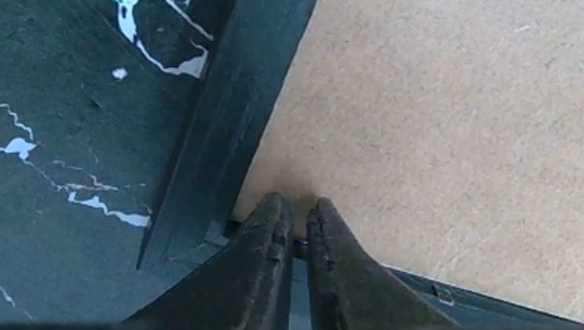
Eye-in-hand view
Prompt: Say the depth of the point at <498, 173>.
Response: 15.6 centimeters

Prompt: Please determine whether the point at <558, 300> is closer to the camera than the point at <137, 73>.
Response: nope

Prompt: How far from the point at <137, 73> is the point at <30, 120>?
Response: 2.6 centimeters

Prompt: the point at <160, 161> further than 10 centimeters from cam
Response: yep

